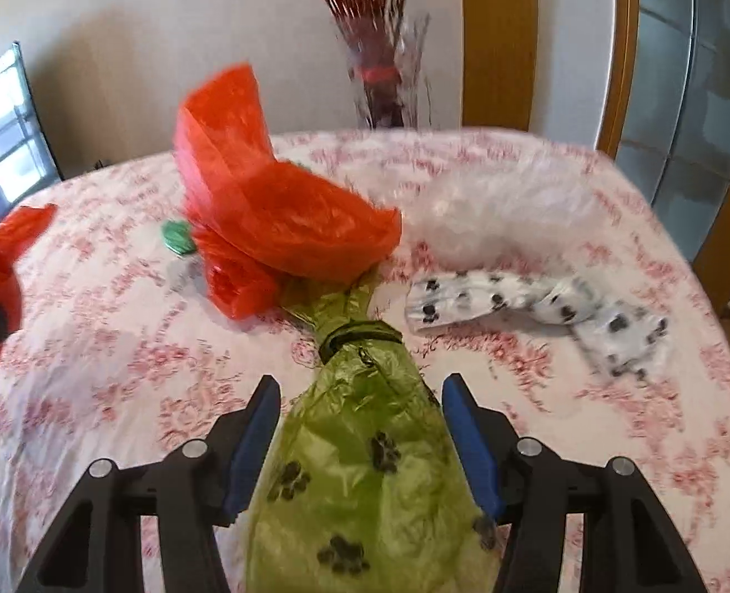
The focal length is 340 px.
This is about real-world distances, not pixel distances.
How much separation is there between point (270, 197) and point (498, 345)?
0.436ft

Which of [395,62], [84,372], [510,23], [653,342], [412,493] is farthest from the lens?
[510,23]

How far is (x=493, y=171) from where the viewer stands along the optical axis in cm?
18.0

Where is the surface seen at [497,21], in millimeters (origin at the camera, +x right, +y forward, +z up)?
(275, 492, 569)

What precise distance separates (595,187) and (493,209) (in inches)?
7.12

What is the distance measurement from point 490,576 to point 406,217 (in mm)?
218

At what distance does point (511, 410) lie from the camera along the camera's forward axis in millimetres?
135

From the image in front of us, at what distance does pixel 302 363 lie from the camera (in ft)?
0.529

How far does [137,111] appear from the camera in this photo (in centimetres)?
74.6

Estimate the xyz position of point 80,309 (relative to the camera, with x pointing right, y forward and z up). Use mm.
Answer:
(-224, 200, -9)

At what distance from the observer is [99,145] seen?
32.79 inches

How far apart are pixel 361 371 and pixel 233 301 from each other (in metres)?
0.081

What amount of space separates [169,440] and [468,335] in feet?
0.514

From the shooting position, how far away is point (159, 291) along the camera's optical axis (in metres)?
0.205

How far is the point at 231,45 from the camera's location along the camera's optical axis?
0.610 metres

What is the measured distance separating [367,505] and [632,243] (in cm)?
26.2

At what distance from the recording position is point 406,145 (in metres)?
0.327

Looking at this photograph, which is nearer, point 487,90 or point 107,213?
point 107,213

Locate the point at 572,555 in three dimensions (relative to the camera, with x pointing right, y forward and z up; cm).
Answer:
(8.2, 8.6, -10.2)

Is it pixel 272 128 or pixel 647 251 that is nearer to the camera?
pixel 647 251

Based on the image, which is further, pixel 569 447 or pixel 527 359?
pixel 527 359

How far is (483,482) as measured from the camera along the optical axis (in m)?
0.069

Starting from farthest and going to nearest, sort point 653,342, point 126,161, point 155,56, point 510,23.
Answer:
point 126,161
point 155,56
point 510,23
point 653,342
